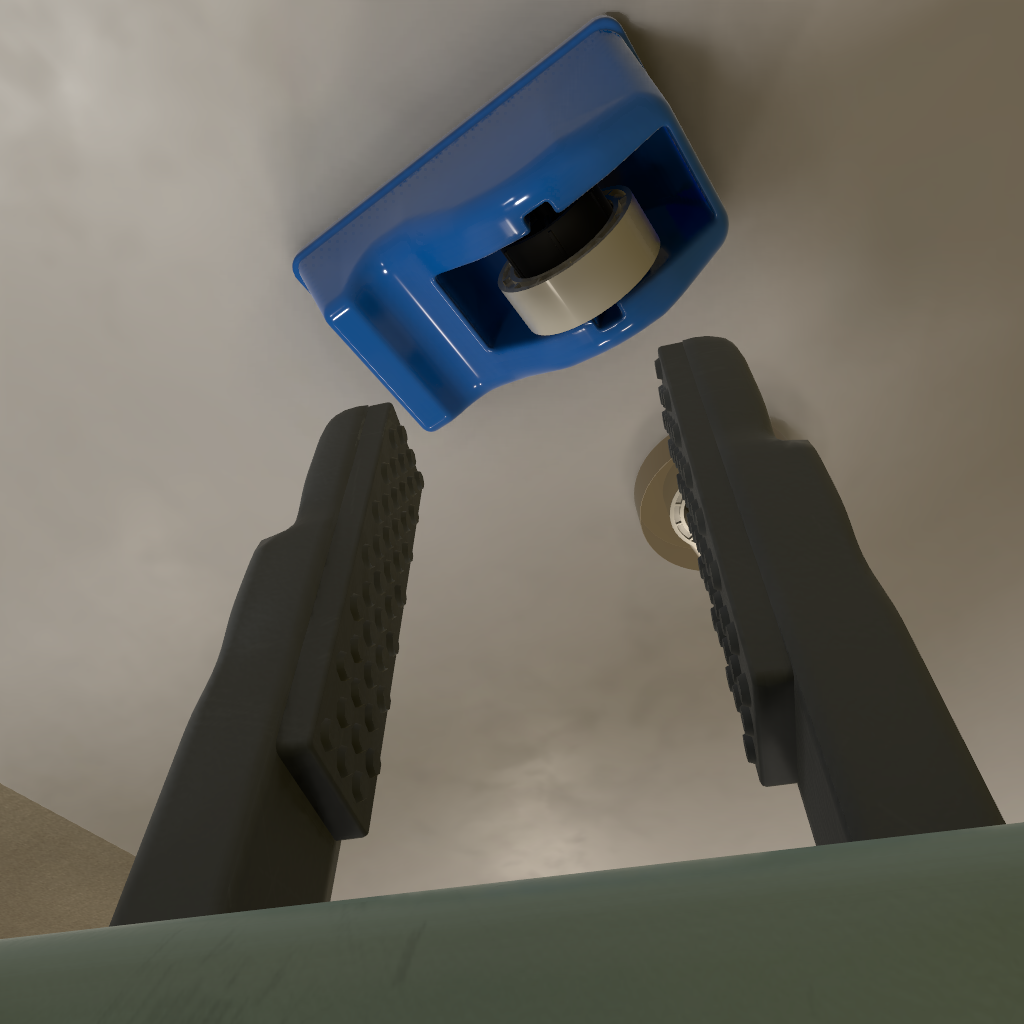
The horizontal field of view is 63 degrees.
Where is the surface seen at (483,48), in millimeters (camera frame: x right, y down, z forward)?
(-7, -107, 193)

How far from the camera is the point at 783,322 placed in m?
0.237

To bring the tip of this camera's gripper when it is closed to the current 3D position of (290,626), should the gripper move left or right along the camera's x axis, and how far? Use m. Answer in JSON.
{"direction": "left", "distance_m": 0.026}

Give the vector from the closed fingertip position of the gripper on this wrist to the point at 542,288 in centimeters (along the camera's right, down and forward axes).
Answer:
(0.3, -2.4, 3.7)

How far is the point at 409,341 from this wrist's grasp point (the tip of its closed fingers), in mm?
73

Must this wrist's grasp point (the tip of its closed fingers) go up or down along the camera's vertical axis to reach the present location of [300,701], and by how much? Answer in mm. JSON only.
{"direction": "down", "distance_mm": 40}

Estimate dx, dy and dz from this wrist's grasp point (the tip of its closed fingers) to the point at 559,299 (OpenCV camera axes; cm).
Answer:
(0.7, -2.2, 3.8)

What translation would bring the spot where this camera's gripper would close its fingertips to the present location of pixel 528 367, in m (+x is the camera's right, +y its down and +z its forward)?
(0.001, -0.012, 0.064)

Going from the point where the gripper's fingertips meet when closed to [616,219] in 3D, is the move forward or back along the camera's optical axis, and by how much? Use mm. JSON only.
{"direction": "forward", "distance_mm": 37}

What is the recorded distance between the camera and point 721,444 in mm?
93

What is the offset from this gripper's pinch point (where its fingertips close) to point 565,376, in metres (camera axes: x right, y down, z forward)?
(0.013, -0.018, 0.111)

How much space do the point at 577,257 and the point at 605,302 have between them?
0.011 metres

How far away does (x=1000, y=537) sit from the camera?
288 mm

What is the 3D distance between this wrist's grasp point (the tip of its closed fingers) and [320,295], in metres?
0.084

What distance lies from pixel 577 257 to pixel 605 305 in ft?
0.037

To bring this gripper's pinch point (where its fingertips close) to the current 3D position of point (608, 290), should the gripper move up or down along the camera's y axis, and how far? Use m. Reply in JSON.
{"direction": "up", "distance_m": 0.023}

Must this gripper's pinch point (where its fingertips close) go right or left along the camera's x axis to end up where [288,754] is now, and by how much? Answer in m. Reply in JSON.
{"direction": "left", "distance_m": 0.023}

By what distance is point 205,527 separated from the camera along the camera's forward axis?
27.2 cm

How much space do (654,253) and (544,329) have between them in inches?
1.09

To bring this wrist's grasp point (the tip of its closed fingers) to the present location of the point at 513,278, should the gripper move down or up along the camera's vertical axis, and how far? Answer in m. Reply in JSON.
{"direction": "up", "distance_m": 0.029}
